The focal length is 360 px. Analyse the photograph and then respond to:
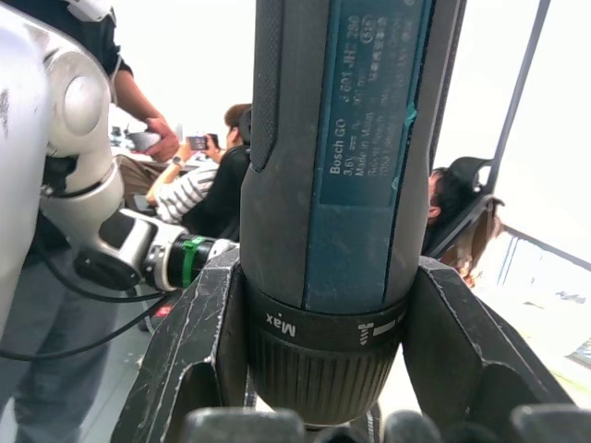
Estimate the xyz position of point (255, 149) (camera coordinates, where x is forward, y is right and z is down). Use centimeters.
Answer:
(6.7, -0.8, -1.4)

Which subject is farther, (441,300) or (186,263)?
(186,263)

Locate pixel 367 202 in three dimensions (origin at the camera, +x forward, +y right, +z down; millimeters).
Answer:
(63, 12, -4)

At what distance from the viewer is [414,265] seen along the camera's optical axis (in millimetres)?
74

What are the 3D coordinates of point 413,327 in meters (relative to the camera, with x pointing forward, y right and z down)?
(0.080, 0.025, 0.023)

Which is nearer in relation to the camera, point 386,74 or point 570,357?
point 386,74

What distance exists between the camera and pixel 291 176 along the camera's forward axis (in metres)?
0.06

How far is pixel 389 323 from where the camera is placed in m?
0.07

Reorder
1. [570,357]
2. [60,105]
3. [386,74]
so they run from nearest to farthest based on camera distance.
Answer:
[386,74], [60,105], [570,357]

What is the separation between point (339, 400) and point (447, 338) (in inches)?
1.20

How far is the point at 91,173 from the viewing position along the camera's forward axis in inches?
11.85

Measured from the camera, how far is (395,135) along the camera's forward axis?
60mm

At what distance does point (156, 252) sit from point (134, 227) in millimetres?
33

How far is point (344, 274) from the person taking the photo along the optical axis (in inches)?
2.63

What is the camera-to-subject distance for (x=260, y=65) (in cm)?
6.3

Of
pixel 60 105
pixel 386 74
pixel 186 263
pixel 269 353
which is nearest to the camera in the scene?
pixel 386 74

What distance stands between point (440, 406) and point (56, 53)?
11.24 inches

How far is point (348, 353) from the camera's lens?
0.07 metres

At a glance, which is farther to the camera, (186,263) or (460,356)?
(186,263)

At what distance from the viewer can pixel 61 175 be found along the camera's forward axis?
0.916 ft

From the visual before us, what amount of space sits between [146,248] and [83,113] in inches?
5.55

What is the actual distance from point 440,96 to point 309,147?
24mm
